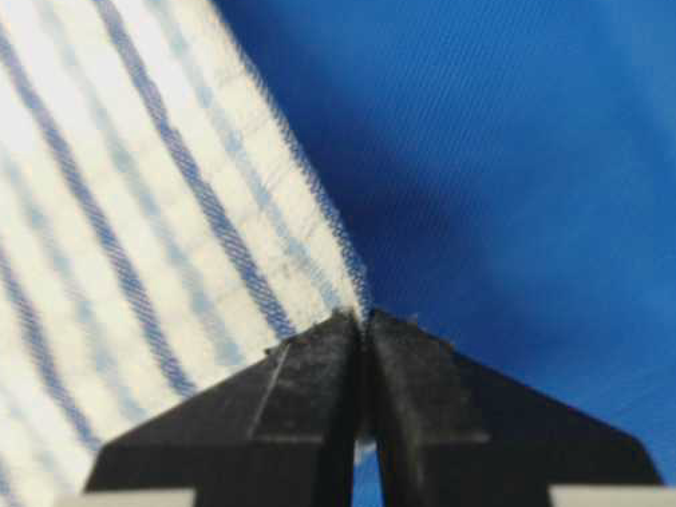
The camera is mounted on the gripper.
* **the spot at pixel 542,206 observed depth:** 0.209 meters.
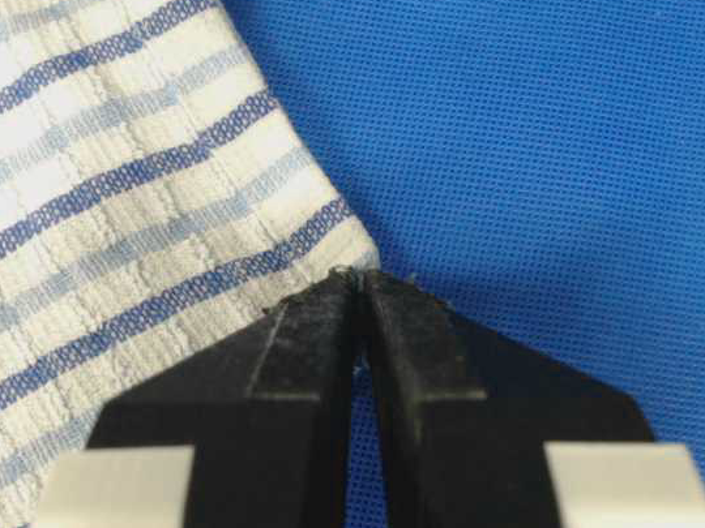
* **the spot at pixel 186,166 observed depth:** 0.173 meters.
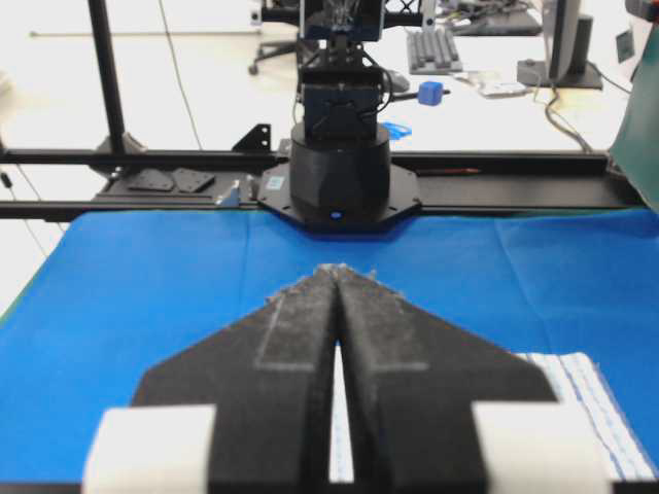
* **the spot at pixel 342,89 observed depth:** 0.746 meters.
